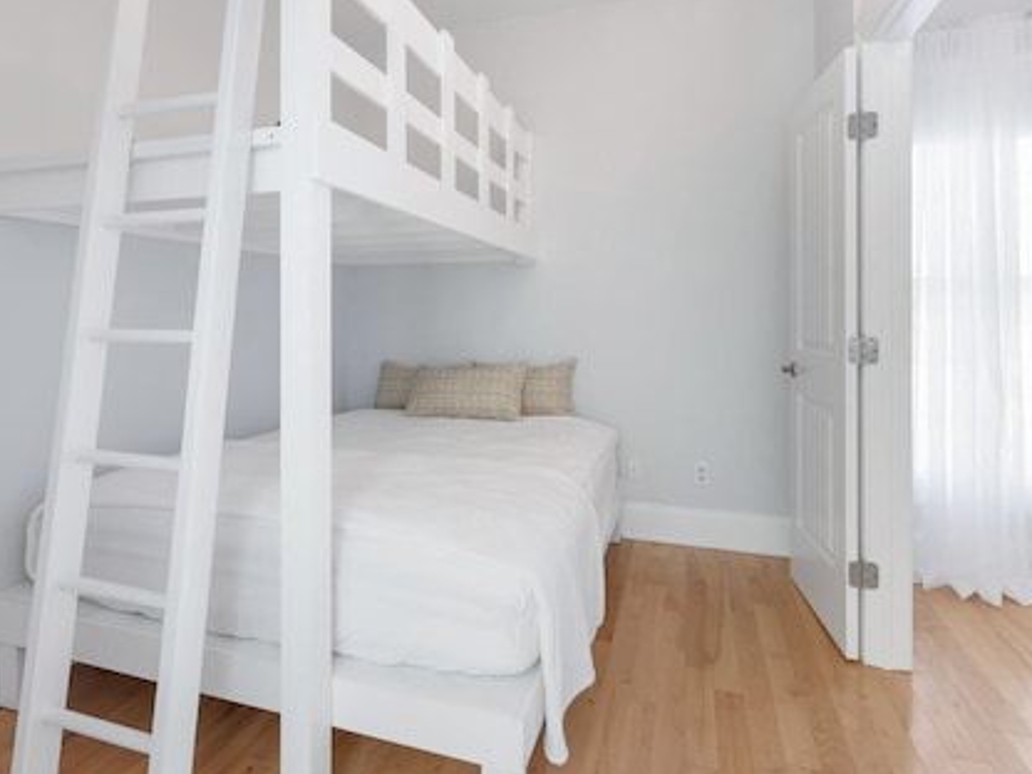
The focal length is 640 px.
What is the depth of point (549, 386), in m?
3.20
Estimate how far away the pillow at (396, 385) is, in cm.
351.2
